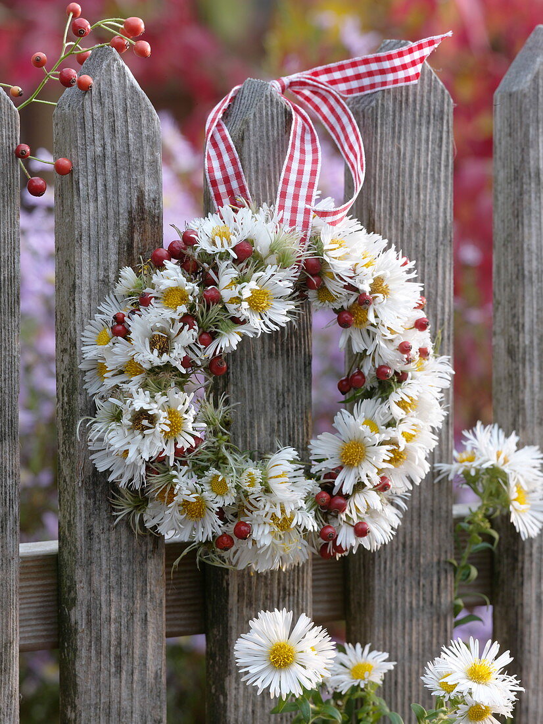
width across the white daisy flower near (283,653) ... 5 cm
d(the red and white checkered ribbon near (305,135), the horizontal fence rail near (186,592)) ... 28 cm
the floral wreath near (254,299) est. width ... 19 cm
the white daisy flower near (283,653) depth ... 61 cm
